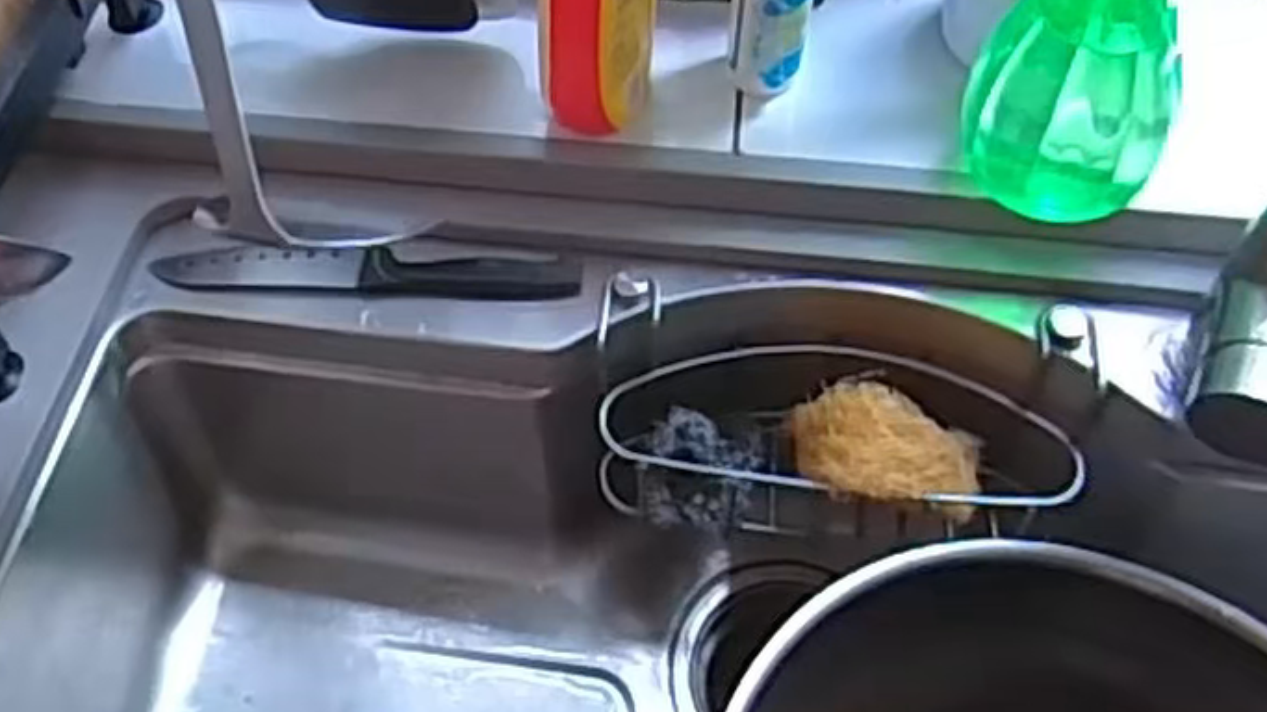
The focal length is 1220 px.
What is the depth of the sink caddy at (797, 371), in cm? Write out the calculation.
Opposite edges: (596, 434), (1070, 437)
True size across the line of sight ≈ 24.4 cm
Apparent size = √((1070 - 596)² + (437 - 434)²) = 474 px
Depth = focal length × true size / apparent size = 1220 × 24.4 / 474 = 62.8 cm
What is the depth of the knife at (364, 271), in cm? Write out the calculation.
Opposite edges: (151, 263), (582, 274)
True size across the line of sight ≈ 22.7 cm
Apparent size = √((582 - 151)² + (274 - 263)²) = 431 px
Depth = focal length × true size / apparent size = 1220 × 22.7 / 431 = 64.3 cm
